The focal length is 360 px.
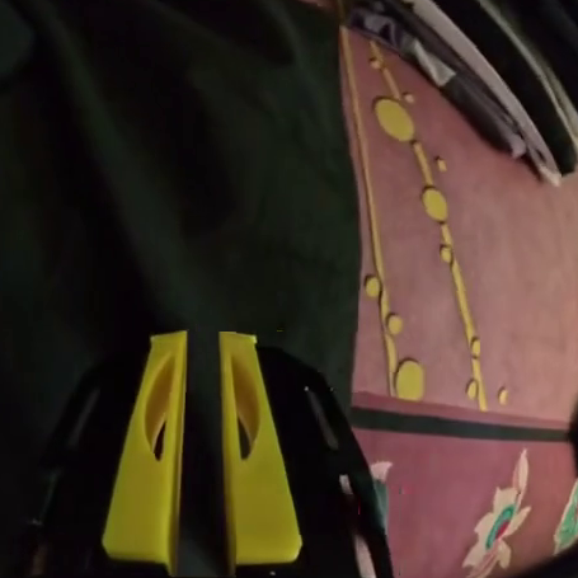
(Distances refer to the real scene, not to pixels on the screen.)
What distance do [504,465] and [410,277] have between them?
0.25 metres

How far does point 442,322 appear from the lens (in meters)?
0.33

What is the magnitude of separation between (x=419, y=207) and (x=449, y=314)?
10.3cm

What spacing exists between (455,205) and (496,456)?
0.881 ft

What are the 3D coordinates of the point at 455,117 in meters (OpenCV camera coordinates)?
(0.208, -0.207, 0.401)

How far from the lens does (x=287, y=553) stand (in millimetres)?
56

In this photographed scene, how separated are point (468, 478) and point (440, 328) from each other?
161 mm

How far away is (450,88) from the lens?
1.300 feet

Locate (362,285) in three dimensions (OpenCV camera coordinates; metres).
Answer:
(0.061, -0.004, 0.299)

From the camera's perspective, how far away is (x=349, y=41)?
1.197 ft

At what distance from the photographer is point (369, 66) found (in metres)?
0.36

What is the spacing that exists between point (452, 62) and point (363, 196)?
24.3cm

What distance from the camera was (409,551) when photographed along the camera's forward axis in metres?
0.29

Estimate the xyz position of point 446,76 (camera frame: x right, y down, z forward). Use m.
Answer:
(0.201, -0.257, 0.390)

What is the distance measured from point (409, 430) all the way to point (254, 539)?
27.7cm

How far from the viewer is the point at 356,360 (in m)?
0.28

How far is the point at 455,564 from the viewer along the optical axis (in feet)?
1.03

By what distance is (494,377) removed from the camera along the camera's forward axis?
1.156 feet
